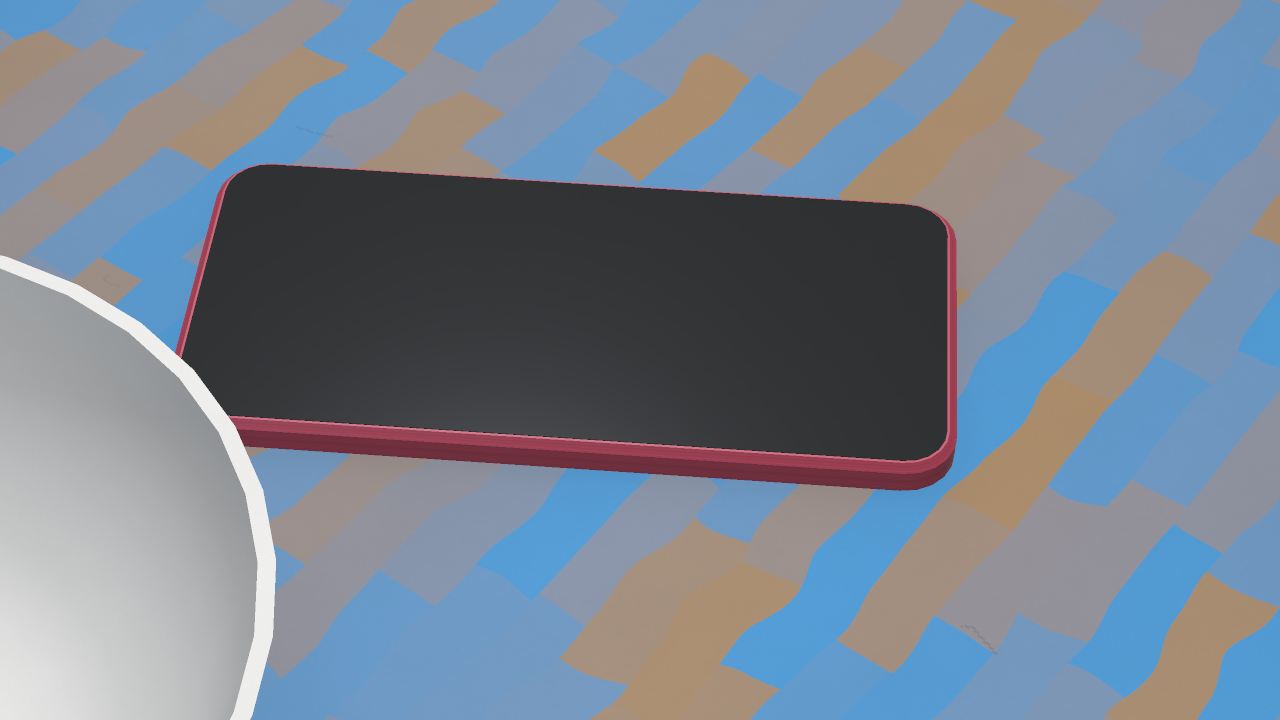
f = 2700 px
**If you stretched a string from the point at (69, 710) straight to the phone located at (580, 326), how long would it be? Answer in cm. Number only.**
12.9

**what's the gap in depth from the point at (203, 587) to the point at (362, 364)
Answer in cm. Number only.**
7.0

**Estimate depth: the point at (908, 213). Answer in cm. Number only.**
56.4

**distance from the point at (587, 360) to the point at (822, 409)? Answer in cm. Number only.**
4.8

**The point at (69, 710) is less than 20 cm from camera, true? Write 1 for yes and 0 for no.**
0

